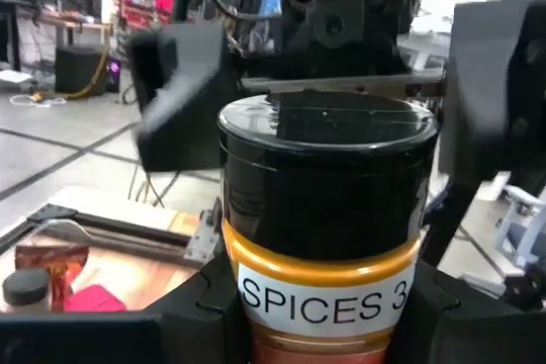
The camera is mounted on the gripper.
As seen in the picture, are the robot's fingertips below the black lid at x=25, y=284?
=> no
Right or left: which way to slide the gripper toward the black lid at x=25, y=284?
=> left
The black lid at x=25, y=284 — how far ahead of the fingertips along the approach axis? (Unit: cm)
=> approx. 21.1 cm
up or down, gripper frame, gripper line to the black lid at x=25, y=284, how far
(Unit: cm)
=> down by 17.8 cm
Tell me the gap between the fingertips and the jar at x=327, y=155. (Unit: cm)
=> approx. 6.6 cm
